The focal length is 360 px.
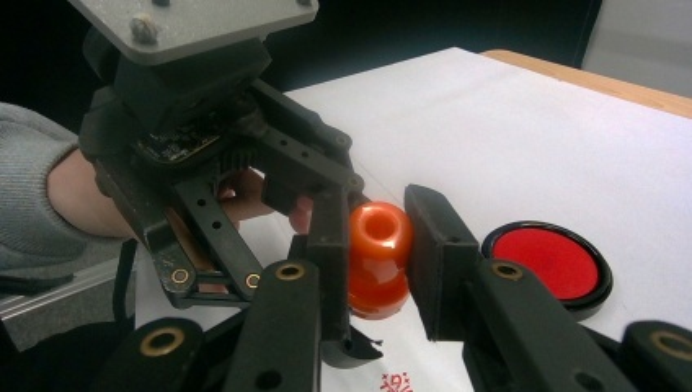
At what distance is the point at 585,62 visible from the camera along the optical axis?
1.537m

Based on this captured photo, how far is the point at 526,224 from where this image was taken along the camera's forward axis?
232mm

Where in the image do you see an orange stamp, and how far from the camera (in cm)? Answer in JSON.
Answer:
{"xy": [376, 262], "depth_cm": 9.1}

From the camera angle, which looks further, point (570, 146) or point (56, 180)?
point (570, 146)

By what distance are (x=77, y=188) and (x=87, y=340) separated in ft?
0.745

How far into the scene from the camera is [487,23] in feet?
2.687

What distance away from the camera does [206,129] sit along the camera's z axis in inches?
5.16

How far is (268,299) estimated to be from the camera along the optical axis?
0.061 metres

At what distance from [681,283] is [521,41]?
95.7 cm

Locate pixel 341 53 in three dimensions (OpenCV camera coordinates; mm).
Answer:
(-6, -229, 570)

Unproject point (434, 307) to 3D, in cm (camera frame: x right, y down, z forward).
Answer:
(2.0, 2.5, 7.8)

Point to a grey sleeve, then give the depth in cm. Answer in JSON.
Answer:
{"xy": [31, 188], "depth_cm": 16.5}

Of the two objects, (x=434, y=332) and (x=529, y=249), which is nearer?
(x=434, y=332)

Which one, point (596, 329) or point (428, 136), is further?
point (428, 136)

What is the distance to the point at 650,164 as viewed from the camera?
0.953ft

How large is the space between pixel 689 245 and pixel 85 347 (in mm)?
462

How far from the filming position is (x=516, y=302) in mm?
60

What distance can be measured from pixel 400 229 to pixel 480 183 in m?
0.225

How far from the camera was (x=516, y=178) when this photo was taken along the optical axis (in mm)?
294
